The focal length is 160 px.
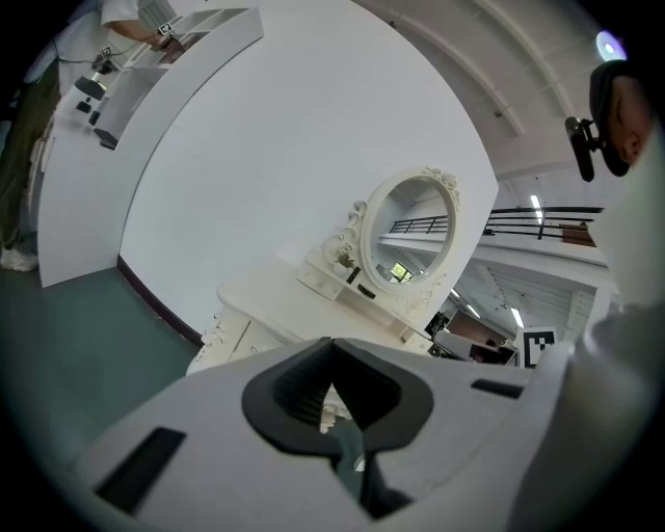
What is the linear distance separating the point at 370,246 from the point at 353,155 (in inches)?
16.96

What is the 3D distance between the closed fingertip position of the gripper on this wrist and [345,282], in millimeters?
488

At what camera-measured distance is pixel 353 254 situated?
681 mm

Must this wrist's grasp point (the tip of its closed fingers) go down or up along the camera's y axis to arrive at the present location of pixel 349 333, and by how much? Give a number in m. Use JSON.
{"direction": "down", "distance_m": 0.157}

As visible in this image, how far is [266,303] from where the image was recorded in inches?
12.28

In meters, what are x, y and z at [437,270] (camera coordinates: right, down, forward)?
(0.572, 0.047, 0.747)

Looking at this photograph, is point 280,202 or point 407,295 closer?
point 280,202

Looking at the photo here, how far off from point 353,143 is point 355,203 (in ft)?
0.949

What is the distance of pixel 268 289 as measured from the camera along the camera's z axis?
0.380 metres

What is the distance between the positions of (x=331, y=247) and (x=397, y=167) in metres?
0.510

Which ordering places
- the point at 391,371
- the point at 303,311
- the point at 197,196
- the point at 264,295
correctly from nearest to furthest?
the point at 391,371
the point at 264,295
the point at 303,311
the point at 197,196

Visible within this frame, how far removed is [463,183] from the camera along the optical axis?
2.330 feet

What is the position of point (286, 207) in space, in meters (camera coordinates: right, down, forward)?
(-0.197, -0.239, 0.648)

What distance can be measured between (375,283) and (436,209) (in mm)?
528

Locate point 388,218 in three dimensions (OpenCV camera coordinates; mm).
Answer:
(267, -204, 701)

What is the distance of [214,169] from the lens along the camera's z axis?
0.571 meters

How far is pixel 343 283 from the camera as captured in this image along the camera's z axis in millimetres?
587

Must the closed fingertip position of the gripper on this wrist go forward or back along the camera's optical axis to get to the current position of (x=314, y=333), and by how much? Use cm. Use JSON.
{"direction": "forward", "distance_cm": 21.7}

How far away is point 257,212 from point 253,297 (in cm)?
47.8

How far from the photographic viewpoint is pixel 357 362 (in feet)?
0.254

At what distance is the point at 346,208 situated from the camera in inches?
26.69

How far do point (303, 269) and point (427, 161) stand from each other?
0.834 m

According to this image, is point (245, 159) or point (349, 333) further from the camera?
point (245, 159)

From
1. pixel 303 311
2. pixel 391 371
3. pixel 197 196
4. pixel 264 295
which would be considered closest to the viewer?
pixel 391 371

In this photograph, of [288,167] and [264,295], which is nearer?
[264,295]

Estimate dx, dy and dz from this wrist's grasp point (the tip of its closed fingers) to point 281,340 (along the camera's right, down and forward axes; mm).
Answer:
(-106, 99, 168)

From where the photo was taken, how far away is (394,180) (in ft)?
2.115
